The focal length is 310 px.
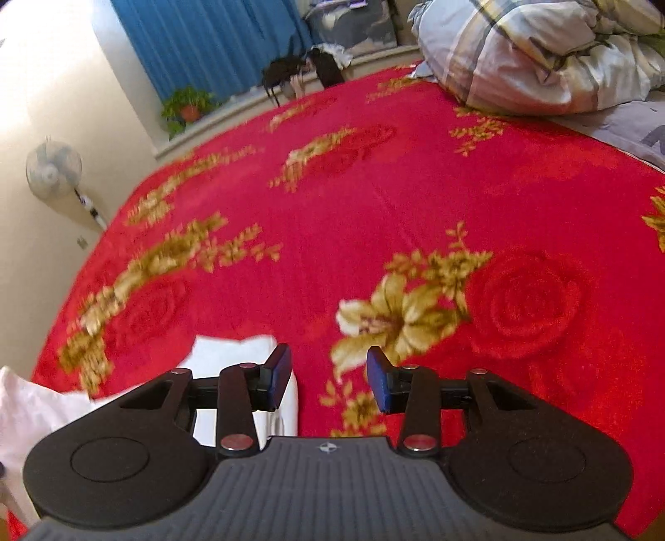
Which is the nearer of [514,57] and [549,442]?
[549,442]

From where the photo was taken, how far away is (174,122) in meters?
1.930

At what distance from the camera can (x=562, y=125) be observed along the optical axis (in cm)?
50.0

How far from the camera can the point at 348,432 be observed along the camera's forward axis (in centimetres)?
25.0

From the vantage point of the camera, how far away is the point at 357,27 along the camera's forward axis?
1.557 meters

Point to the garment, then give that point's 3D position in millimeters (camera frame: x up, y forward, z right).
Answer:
[233,354], at (-87, 339, -109)

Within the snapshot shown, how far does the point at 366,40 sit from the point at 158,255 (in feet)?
6.377

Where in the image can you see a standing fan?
(54, 171)

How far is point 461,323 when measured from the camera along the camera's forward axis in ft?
0.944

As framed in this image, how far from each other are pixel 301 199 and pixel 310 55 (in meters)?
1.764

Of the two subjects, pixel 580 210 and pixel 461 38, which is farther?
pixel 461 38

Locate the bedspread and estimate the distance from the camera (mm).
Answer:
[416,200], 460 mm

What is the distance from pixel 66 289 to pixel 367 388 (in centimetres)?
210.2

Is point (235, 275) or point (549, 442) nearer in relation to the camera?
point (549, 442)

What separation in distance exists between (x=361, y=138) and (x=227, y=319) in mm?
561

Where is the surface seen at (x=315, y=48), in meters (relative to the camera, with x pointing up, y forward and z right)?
(1.549, 1.690, -0.089)

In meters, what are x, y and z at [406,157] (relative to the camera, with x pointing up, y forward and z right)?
(0.243, 0.579, 0.156)

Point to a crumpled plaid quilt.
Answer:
(540,54)

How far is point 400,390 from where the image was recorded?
9.1 centimetres

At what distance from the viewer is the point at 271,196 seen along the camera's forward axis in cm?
63.9

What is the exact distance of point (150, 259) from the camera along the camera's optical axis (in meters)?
0.649

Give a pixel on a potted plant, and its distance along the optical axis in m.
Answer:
(187, 104), 1.889 m
